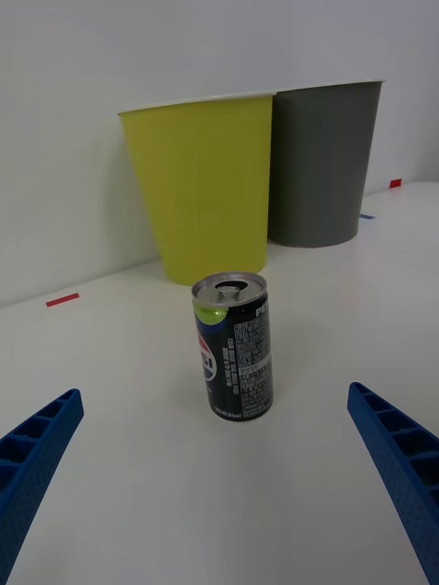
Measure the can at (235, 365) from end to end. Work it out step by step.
Actual size ≈ 11.2 cm
Edge pixels: (228, 273), (240, 420)
Size in the image = √((240 - 228)² + (420 - 273)²) = 147 px
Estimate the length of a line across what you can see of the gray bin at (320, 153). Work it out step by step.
Actual size ≈ 22.8 cm
Edge pixels: (321, 246), (327, 86)
Size in the image = √((327 - 321)² + (246 - 86)²) = 160 px
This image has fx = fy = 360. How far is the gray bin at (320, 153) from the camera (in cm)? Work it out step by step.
Depth = focal length × actual size / size in the image = 360 × 22.8 / 160 = 51.3 cm
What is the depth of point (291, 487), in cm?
21.5
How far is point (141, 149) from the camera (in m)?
0.432
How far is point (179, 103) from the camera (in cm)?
38.4
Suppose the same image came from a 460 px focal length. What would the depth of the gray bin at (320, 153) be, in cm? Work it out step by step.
Depth = focal length × actual size / size in the image = 460 × 22.8 / 160 = 65.5 cm
